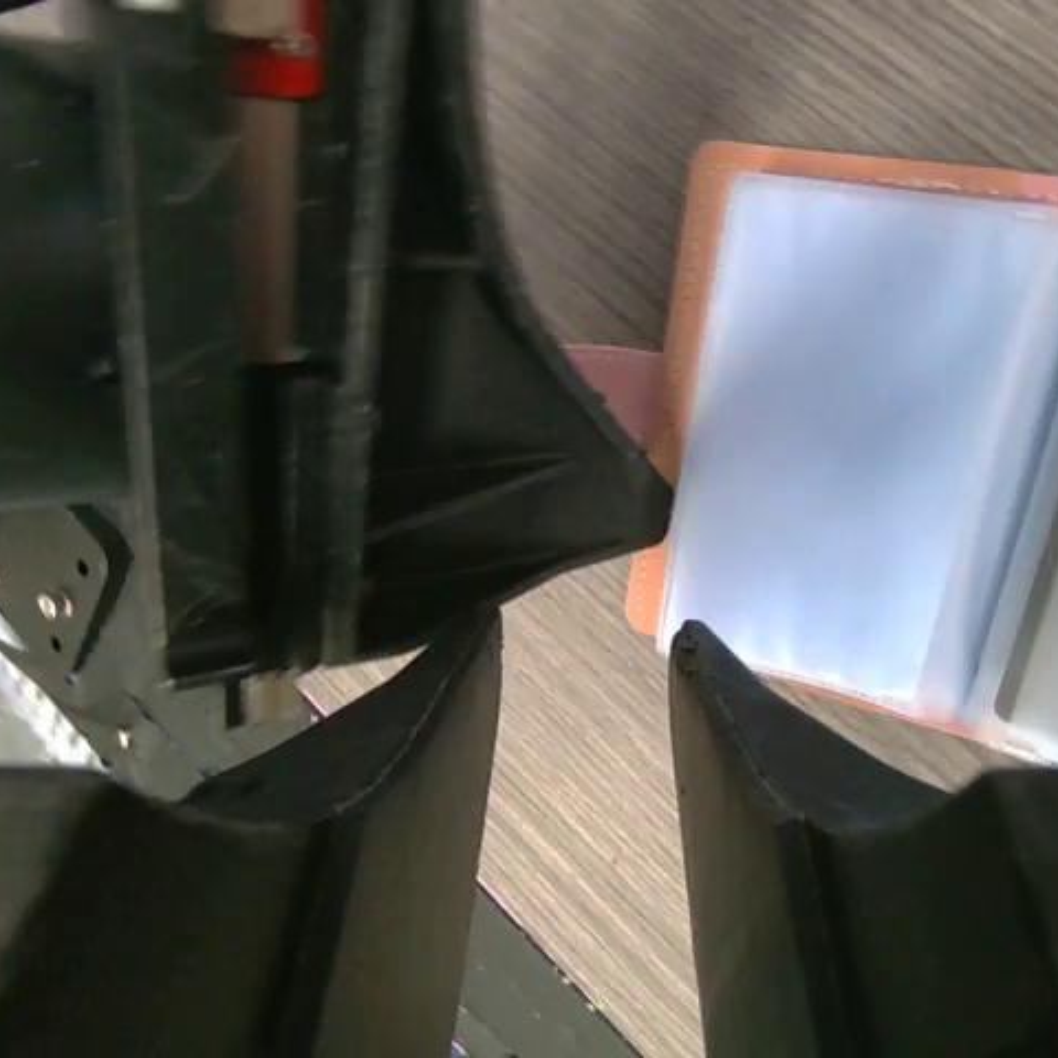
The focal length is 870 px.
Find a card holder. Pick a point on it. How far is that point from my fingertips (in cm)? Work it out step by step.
Where the fingertips would meet: pixel (579, 632), depth ≈ 14.9 cm
Card holder: pixel (889, 331), depth ≈ 15.1 cm
Ahead = object depth − fingertip depth = 15.1 − 14.9 = 0.2 cm
Right of the fingertips ≈ 5.4 cm
Down from the fingertips ≈ -5.2 cm
Straight-line distance = √(ahead² + right² + down²) = √(0.2² + 5.4² + (-5.2)²) = 7.5 cm
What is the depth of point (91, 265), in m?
0.089
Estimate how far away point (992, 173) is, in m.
0.146
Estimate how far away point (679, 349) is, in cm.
17.4
